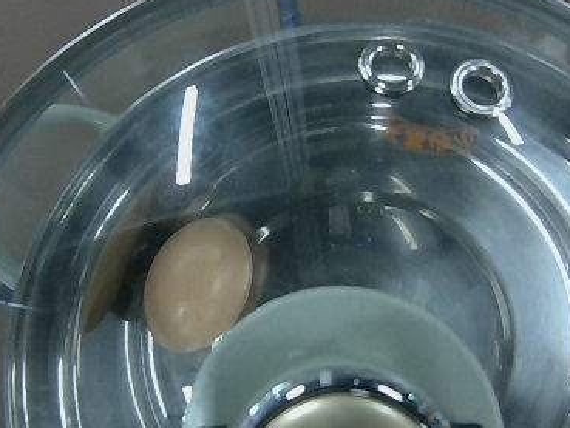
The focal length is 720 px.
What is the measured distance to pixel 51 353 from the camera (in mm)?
242

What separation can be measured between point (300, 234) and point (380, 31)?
0.11m

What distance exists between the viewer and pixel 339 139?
273mm

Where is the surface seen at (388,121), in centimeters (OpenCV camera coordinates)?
(3.8, -3.4, 26.1)

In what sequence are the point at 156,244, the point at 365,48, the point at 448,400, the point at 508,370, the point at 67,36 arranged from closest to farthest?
1. the point at 448,400
2. the point at 365,48
3. the point at 156,244
4. the point at 508,370
5. the point at 67,36

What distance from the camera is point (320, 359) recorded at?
6.59 inches

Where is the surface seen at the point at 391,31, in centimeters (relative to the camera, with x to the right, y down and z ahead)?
(3.3, -5.7, 22.4)

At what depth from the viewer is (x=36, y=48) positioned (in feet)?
1.24

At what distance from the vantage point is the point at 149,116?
9.18 inches

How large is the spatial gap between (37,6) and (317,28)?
0.21 metres

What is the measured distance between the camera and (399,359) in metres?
0.17

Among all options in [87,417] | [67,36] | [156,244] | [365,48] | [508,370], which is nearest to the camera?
[365,48]

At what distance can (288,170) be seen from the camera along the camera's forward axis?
0.936 feet

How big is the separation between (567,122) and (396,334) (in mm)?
104

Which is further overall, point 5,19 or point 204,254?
point 5,19

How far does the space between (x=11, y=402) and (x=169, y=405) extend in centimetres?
7.2

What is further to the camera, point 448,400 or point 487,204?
point 487,204

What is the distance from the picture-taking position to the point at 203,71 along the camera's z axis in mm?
229

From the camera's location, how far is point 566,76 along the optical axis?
0.720ft

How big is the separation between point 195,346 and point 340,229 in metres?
0.08

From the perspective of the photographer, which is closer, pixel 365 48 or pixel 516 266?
pixel 365 48

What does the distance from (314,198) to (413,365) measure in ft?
0.46

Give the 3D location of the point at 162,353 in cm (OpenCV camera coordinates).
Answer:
(-4.9, 5.6, 29.1)
